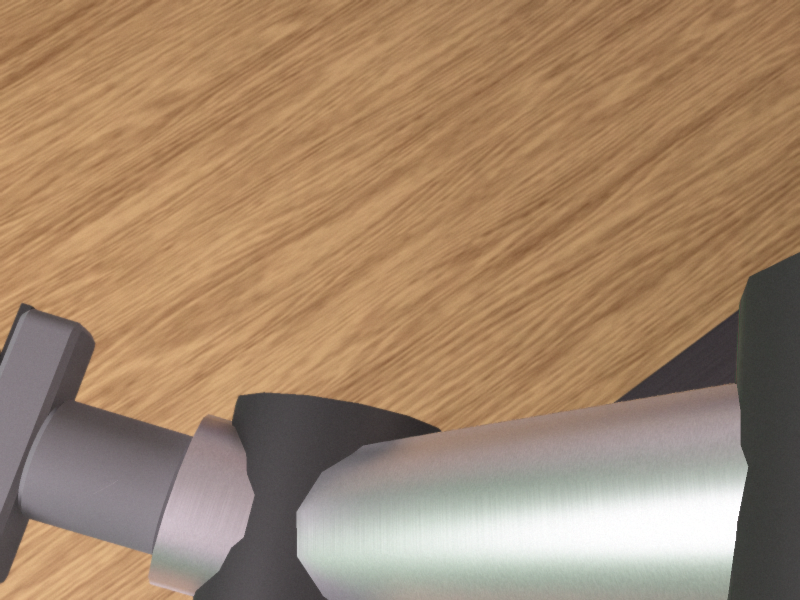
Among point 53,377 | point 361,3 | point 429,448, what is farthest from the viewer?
point 361,3

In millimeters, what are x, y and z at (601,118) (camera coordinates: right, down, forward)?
(385, -347, 1766)

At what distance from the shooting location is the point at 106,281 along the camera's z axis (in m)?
1.669

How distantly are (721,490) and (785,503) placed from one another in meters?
0.026

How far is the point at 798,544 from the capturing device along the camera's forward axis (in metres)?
0.234

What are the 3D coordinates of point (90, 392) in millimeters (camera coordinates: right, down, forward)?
(-538, 161, 1607)

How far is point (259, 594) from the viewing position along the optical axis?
39.2 cm

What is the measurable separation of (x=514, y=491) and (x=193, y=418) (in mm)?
1341

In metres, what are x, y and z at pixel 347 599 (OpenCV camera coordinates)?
(-0.022, 0.124, 0.382)

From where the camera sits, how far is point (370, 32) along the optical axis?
1.826 metres

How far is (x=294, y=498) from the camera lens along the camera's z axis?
403 millimetres

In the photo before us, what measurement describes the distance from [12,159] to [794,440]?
1744mm

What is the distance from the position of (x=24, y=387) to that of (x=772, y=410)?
325 mm

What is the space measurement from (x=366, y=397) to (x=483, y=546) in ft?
4.214

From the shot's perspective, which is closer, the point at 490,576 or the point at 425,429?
the point at 490,576

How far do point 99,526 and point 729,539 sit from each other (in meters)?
0.281

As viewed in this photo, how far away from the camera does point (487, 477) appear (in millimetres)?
331

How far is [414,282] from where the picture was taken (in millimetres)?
1666

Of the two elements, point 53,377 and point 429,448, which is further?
point 53,377

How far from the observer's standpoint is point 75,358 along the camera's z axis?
1.457 ft

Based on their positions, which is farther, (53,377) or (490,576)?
(53,377)

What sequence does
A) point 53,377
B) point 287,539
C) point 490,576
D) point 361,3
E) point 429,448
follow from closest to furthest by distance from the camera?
point 490,576
point 429,448
point 287,539
point 53,377
point 361,3

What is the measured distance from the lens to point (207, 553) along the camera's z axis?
407mm
